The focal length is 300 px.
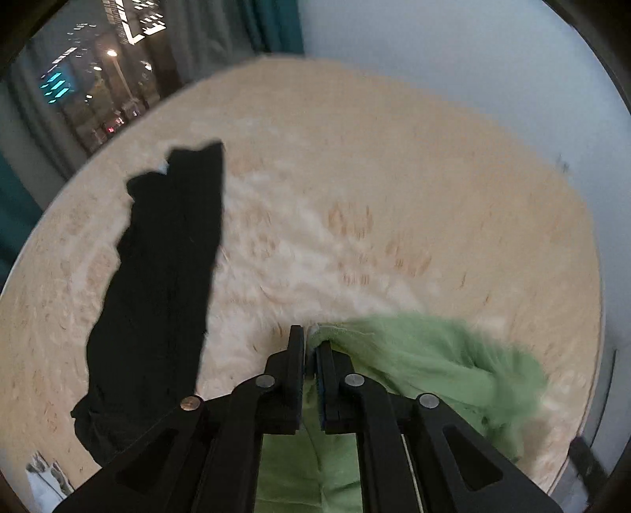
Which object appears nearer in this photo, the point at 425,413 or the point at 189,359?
the point at 425,413

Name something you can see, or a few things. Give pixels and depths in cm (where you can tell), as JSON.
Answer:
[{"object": "beige patterned mattress", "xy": [355, 190]}, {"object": "light green garment", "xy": [426, 355]}, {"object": "black garment", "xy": [166, 284], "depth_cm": 25.2}, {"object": "dark window", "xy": [99, 71]}, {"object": "white wall", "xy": [473, 51]}]

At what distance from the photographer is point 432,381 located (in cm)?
15.0

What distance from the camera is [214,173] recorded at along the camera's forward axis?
307mm

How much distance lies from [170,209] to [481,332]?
332 mm

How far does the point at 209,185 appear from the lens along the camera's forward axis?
0.300 metres

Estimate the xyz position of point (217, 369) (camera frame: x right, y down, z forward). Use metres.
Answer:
(-0.081, 0.081, 0.220)

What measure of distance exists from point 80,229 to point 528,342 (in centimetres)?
52.7

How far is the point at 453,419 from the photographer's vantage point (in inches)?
2.44

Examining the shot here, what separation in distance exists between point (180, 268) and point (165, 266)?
18 mm

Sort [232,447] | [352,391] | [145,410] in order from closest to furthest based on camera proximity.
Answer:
[232,447] → [352,391] → [145,410]

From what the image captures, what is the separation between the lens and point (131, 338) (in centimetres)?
23.0

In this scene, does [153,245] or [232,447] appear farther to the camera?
[153,245]

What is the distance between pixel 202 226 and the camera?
278mm

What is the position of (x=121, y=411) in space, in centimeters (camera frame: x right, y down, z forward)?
(-15.4, 11.2, 17.3)

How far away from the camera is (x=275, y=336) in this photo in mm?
229

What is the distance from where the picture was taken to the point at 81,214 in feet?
1.006

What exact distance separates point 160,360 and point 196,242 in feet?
0.386
